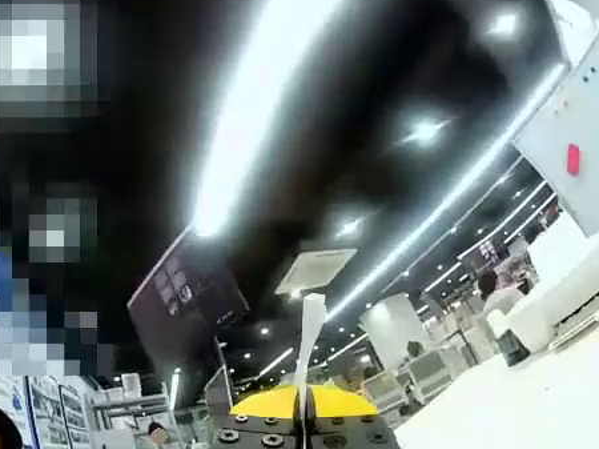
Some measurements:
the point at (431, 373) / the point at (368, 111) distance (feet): 9.2
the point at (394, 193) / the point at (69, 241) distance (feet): 12.6
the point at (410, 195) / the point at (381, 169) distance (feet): 2.6
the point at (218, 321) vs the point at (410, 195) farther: point at (410, 195)
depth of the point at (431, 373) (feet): 8.2
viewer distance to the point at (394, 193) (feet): 11.5
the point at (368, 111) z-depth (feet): 8.2
